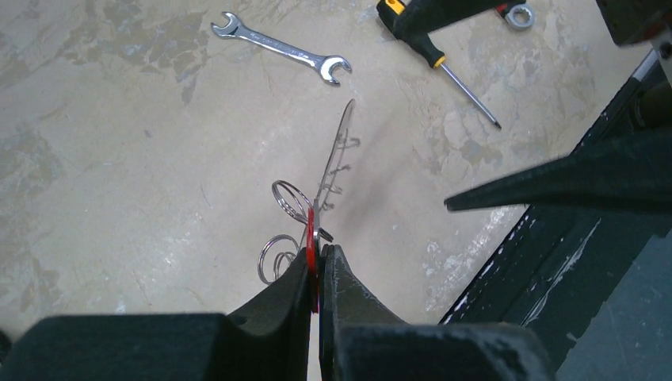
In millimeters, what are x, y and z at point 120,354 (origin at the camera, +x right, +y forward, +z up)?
(-21, 31, -15)

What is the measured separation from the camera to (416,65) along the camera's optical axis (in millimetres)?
396

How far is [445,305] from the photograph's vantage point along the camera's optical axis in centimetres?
34.8

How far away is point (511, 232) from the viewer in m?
0.36

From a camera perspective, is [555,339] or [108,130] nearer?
[555,339]

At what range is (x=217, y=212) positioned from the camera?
362 mm

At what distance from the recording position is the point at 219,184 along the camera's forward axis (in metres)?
0.37

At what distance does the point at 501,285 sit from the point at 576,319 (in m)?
0.08

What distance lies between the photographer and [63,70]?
39.0cm

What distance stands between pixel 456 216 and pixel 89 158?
406 mm

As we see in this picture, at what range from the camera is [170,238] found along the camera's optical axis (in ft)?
1.17

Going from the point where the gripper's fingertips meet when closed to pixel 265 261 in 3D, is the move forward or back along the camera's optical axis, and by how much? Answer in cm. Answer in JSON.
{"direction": "forward", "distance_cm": 20.5}

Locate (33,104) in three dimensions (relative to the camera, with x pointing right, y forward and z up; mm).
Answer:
(-349, 382, 101)

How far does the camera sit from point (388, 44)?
401mm

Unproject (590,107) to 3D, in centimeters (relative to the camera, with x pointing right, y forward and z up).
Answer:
(28.9, 39.0, 9.9)

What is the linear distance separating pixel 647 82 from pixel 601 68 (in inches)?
1.97

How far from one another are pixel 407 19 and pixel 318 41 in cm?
28.5

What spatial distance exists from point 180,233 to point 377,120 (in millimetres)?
246

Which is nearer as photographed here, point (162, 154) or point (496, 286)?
point (496, 286)

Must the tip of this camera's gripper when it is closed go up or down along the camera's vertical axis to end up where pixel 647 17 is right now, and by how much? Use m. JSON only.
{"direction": "up", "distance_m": 0.086}

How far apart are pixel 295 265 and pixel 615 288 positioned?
382 mm

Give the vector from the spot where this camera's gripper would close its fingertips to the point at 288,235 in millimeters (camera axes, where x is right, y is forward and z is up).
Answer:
(-48, 210, -20)

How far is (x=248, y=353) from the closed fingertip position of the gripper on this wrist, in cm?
10.4

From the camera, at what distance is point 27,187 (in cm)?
36.4

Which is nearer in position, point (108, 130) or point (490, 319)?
point (490, 319)
